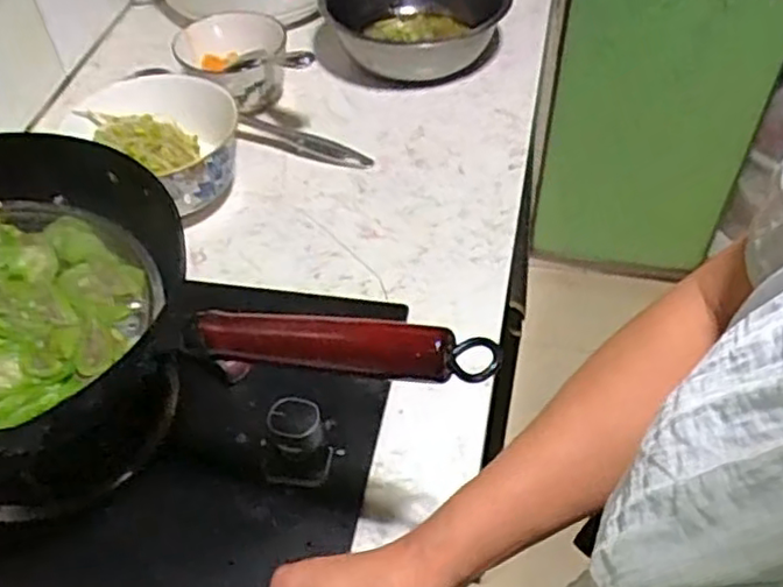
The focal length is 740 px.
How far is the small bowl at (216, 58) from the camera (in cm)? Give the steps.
Edge pixels: (171, 50), (287, 50)
Actual size ~ 13.5 cm
Apparent size = 287 - 171 = 116 px
Distance from the camera = focal length * actual size / apparent size = 740 * 13.5 / 116 = 86.1 cm
